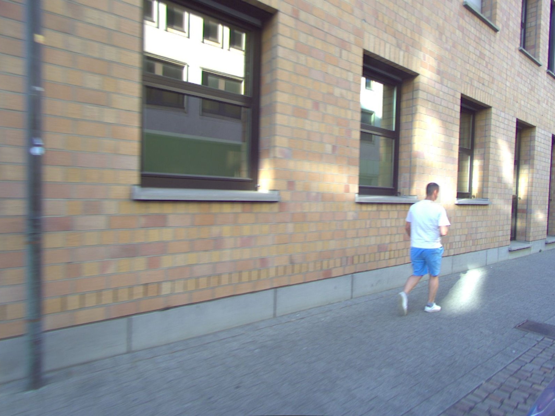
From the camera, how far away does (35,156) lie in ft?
8.24

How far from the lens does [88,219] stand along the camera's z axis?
9.59ft

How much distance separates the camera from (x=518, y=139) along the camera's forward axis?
965 cm

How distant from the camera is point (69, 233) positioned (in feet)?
9.35

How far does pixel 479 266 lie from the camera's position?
23.8ft

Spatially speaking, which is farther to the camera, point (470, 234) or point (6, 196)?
point (470, 234)

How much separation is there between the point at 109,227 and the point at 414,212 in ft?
11.7

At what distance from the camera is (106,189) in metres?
2.98

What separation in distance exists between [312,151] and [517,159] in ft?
26.9

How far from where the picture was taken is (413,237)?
4527 mm

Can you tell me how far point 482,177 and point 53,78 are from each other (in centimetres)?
813

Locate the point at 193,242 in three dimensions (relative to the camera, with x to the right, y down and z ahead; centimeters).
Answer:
(-84, 33, 346)

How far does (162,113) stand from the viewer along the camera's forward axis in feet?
11.7

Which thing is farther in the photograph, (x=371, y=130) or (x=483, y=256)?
(x=483, y=256)

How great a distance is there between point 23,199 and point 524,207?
37.2ft

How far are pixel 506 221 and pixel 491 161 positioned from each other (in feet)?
5.46

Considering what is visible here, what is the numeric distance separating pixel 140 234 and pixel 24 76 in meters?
1.43

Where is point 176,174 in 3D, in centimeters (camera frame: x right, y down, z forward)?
(-108, -35, 371)

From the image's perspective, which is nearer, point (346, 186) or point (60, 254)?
point (60, 254)

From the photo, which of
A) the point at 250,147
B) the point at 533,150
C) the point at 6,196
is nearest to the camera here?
the point at 6,196

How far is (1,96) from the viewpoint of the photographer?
256 cm

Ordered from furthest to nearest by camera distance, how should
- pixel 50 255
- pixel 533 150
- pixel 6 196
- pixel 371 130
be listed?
pixel 533 150 > pixel 371 130 > pixel 50 255 > pixel 6 196

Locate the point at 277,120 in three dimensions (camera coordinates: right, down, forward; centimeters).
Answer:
(1, -99, 403)
